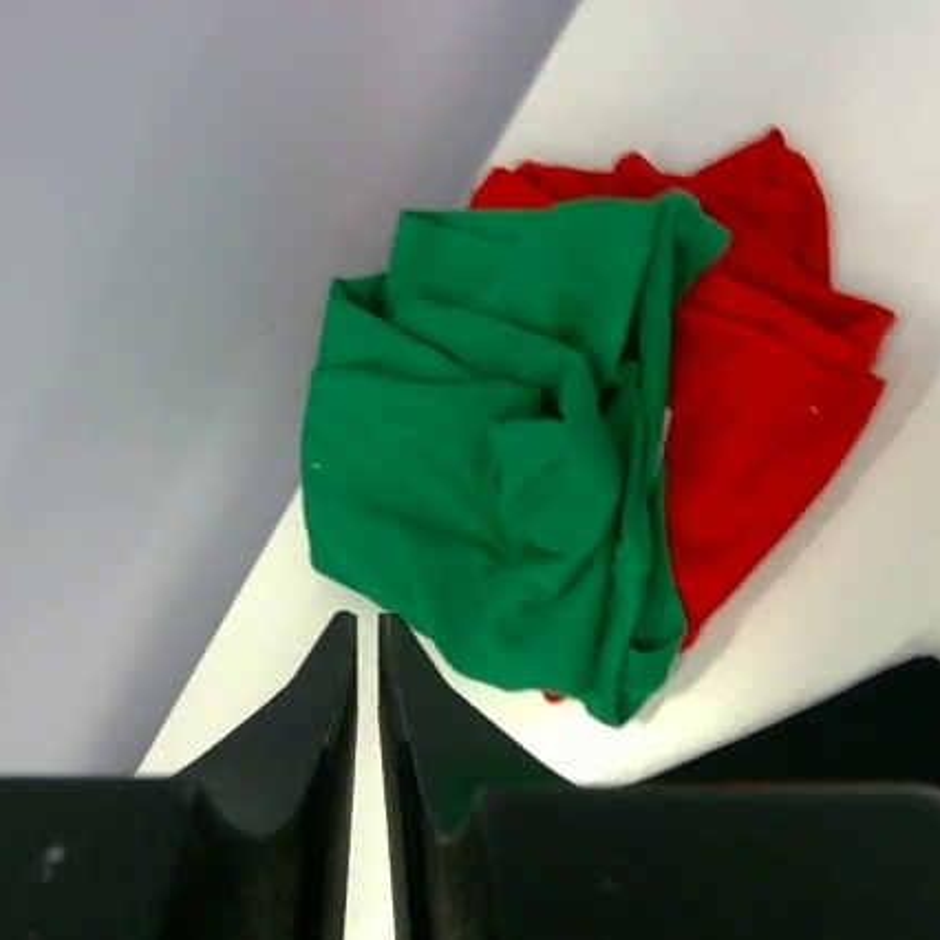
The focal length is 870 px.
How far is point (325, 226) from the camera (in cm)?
48.2
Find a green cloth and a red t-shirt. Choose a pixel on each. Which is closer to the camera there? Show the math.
Green cloth: pixel (486, 413), depth ≈ 37.9 cm
Red t-shirt: pixel (775, 391), depth ≈ 33.0 cm
Compare the depths: 33.0 < 37.9
Closer to the camera: red t-shirt
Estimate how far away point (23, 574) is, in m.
0.483
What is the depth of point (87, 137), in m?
0.371
